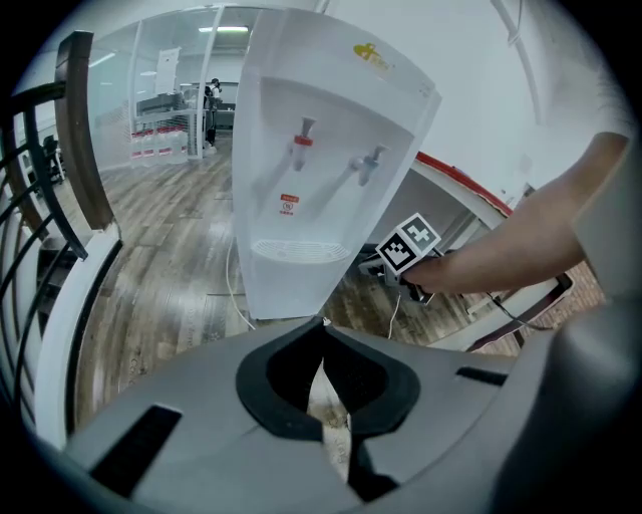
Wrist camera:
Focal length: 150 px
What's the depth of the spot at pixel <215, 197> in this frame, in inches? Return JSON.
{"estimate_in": 44.2}
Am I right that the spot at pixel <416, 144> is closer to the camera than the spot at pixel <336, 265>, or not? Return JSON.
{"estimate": true}
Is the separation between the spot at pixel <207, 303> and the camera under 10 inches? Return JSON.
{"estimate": false}
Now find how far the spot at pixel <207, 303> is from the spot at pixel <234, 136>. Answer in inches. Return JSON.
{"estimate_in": 27.7}
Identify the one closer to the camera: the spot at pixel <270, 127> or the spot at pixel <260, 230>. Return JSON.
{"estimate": "spot at pixel <270, 127>"}
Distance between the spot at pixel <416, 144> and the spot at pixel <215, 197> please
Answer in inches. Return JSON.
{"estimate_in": 58.7}
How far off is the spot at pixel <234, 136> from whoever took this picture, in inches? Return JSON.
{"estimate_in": 6.0}
